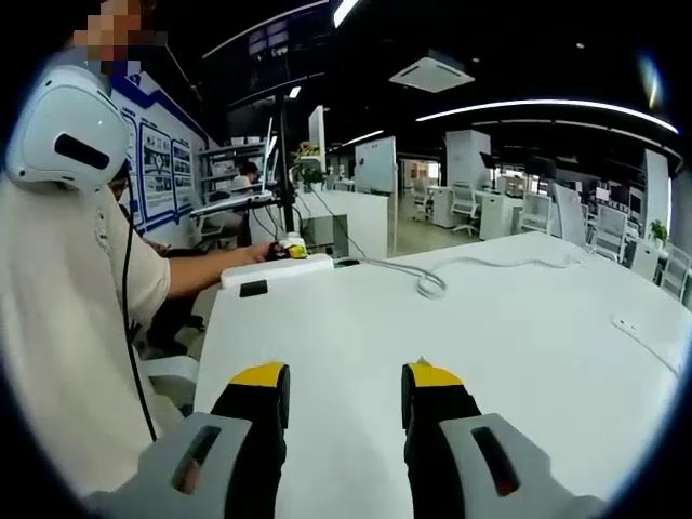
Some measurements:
### Find a white tabletop. Give the pixel, then the depth in millimetres. Not visible? Then just say "N/A".
357,324, 275 millimetres

### is the point at 493,324 behind the point at 343,288 depth-wise
Reply YES or NO.
NO

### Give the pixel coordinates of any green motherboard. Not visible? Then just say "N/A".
N/A

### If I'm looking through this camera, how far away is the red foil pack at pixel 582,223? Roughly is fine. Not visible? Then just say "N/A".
N/A

